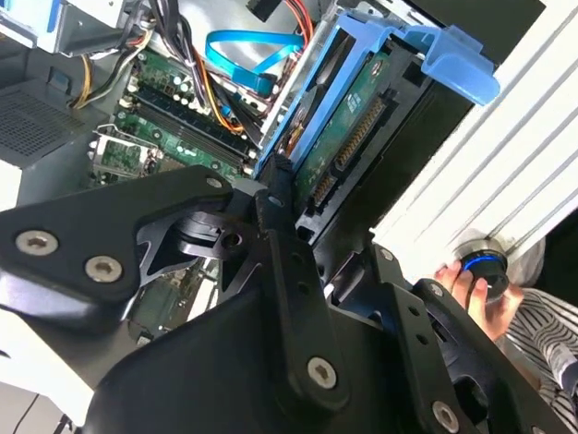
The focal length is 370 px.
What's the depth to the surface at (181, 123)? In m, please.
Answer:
0.387 metres
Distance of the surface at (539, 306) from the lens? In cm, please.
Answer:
74.3 centimetres
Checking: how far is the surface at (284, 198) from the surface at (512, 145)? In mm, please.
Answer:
399 millimetres
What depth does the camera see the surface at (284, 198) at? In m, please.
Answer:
0.125 metres
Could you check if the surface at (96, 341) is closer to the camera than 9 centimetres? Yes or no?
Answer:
Yes
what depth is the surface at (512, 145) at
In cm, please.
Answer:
41.8 centimetres
